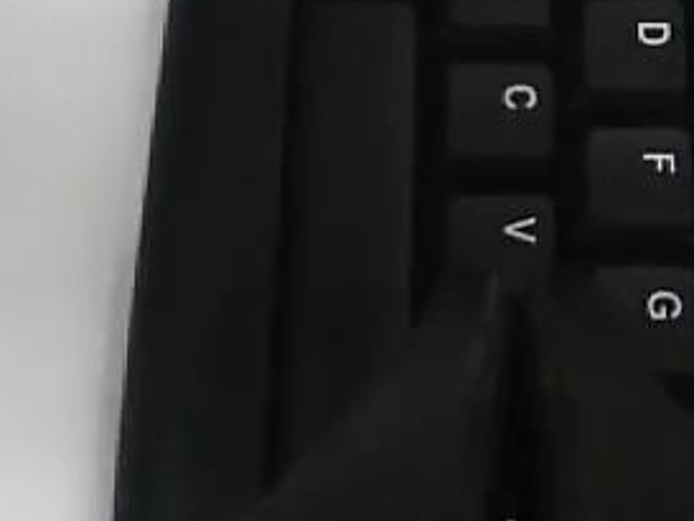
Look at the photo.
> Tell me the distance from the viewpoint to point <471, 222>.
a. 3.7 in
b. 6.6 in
b
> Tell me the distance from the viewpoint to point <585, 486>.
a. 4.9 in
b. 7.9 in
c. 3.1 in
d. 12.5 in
c
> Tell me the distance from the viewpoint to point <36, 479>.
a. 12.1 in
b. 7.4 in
b
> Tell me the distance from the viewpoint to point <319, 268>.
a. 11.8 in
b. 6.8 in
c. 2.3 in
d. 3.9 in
b
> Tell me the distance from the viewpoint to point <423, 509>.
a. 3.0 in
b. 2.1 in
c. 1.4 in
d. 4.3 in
a
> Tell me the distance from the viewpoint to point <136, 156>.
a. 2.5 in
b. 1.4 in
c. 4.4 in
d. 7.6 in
d
